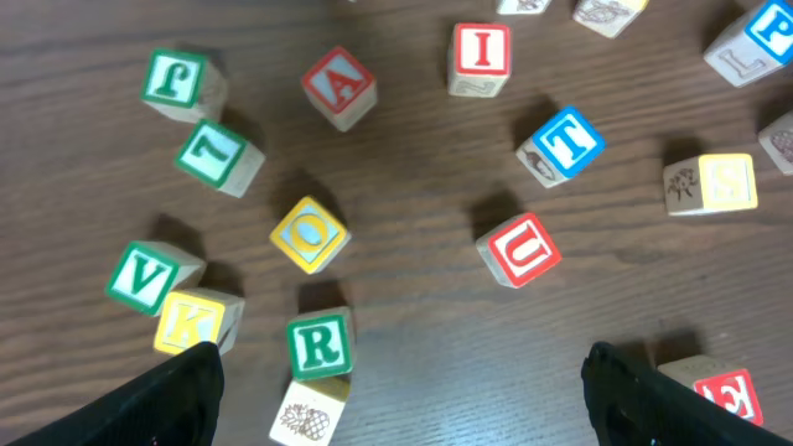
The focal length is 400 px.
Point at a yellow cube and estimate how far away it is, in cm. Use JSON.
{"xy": [310, 234], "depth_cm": 20.7}
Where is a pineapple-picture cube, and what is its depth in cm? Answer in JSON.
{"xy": [315, 398], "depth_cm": 20.0}
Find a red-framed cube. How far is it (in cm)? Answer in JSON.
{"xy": [340, 84], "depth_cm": 21.5}
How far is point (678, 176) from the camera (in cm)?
23.3
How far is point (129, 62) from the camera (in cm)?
24.3
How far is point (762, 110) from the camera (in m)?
0.250
